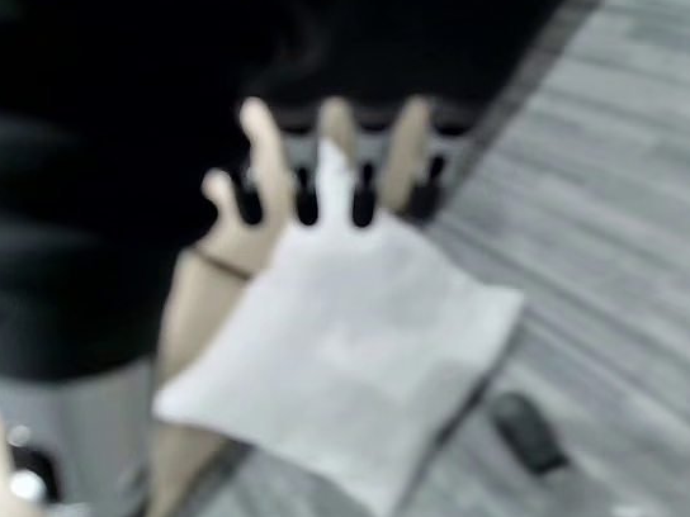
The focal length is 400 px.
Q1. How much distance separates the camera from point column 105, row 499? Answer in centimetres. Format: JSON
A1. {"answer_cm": 10.6}

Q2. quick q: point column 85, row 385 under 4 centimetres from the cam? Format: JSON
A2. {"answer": false}

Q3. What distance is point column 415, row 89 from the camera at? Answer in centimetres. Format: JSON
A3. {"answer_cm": 8.7}

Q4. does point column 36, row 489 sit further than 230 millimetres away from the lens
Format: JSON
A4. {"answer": false}

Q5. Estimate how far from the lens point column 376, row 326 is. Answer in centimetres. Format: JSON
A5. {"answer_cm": 51.9}

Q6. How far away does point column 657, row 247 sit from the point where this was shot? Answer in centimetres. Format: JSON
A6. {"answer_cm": 56.8}

